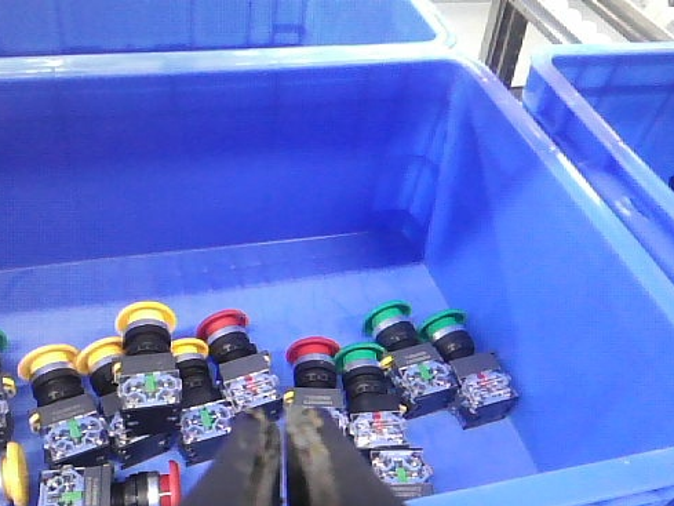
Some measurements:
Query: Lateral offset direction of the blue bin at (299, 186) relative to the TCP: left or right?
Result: right
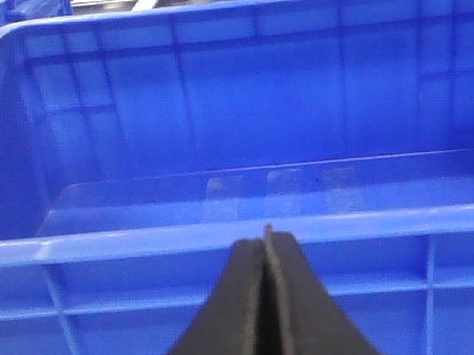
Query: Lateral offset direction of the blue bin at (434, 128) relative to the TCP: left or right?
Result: right
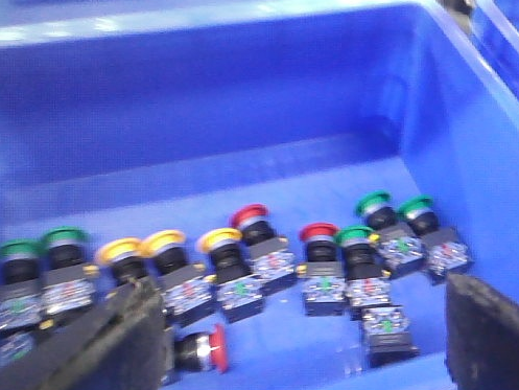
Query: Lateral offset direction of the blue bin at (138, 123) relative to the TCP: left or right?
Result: left
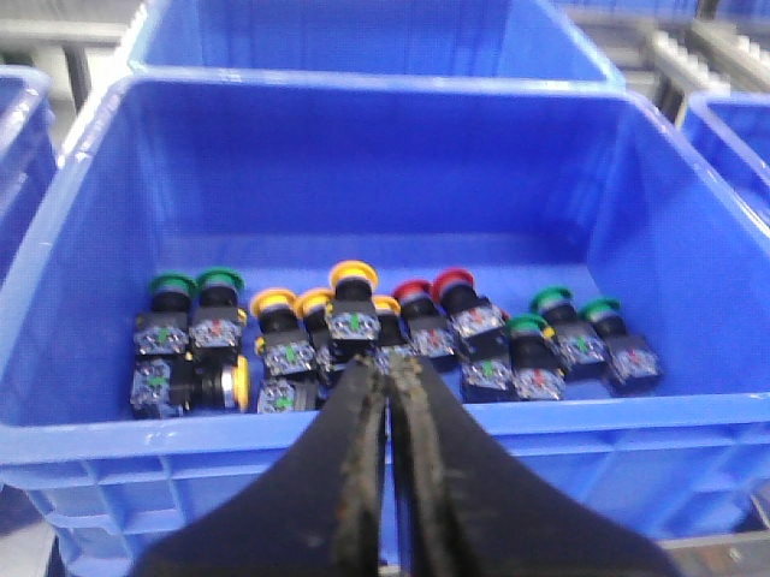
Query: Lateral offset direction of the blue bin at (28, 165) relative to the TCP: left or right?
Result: left
